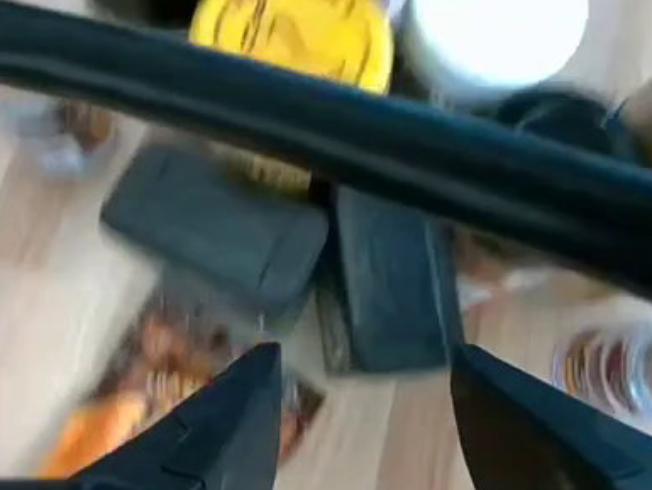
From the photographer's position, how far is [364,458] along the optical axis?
21.0 cm

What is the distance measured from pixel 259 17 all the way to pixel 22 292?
0.499 feet

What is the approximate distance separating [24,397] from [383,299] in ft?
0.494

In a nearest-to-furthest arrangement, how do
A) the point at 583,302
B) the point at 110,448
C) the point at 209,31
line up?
1. the point at 209,31
2. the point at 110,448
3. the point at 583,302

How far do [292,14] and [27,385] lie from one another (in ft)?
0.554

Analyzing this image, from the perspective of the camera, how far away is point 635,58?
0.880 ft

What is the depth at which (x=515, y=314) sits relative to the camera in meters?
0.230

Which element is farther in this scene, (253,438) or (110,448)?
(110,448)

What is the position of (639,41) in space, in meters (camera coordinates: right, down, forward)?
(0.152, -0.098, 0.271)

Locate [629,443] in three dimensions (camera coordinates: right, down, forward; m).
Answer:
(0.036, 0.024, 0.065)

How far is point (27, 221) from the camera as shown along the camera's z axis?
22.2cm

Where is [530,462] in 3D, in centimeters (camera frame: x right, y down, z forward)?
(2.8, 2.9, 7.3)

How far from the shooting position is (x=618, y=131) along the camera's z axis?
13.5cm

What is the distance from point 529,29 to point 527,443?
10.5 centimetres

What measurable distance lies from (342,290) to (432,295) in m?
0.024

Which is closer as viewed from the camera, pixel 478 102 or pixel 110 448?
pixel 478 102

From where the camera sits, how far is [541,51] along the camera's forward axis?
0.137 meters

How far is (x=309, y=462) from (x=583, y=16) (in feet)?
0.563

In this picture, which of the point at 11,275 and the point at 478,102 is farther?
the point at 11,275

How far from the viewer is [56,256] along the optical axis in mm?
219

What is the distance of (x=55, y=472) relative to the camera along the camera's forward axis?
7.67 inches

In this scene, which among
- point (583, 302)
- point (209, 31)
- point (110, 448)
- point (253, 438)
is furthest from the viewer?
point (583, 302)

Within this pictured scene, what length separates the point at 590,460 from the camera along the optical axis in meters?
0.061
